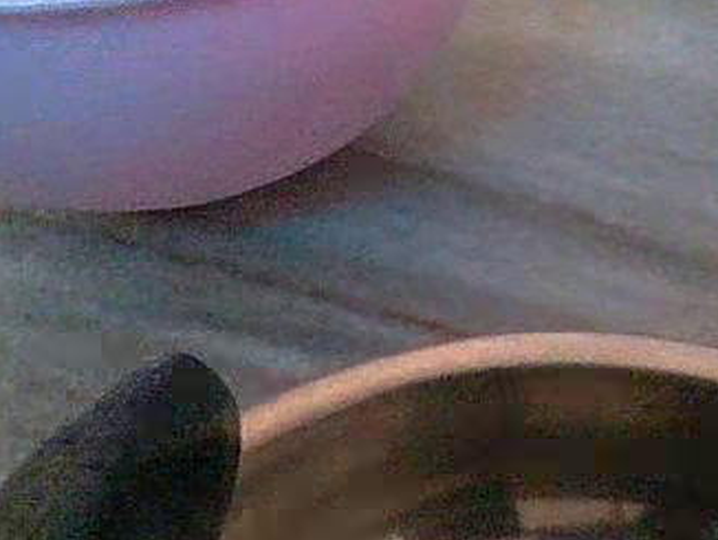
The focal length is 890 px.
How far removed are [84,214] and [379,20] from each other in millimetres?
69

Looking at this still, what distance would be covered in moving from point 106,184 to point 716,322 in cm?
10.1

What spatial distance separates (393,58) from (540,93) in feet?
0.159

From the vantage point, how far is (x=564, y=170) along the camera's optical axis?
176mm

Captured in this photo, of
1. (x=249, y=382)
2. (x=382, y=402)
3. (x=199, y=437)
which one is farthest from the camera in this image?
(x=249, y=382)

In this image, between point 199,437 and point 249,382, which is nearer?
point 199,437

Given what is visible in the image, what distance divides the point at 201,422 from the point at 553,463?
0.169 feet

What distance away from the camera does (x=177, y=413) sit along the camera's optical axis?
0.287 ft

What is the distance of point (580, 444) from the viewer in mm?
117

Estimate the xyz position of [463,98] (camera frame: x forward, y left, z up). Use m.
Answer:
(0.195, -0.023, 0.037)

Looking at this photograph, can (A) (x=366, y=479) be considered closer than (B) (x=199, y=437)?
No

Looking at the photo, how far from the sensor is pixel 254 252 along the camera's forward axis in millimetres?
166

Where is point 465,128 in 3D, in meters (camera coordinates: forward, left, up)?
(0.187, -0.022, 0.029)

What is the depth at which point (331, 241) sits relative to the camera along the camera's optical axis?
6.56 inches

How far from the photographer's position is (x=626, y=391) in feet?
0.375

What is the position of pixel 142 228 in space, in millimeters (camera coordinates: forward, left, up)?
(172, 40, 7)

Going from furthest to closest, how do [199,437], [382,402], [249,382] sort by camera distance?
1. [249,382]
2. [382,402]
3. [199,437]

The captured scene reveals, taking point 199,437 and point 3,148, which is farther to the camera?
point 3,148

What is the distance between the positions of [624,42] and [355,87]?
0.082 m

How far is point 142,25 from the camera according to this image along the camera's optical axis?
11.8 cm

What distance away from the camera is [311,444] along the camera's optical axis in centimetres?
11.3

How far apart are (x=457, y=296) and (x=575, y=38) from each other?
86 millimetres

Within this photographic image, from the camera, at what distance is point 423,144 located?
0.184m
